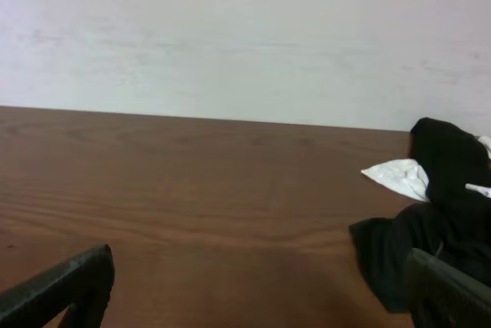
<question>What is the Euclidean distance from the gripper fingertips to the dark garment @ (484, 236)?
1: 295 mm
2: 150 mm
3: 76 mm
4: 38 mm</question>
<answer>1</answer>
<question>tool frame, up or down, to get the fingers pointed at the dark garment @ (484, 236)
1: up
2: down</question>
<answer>2</answer>
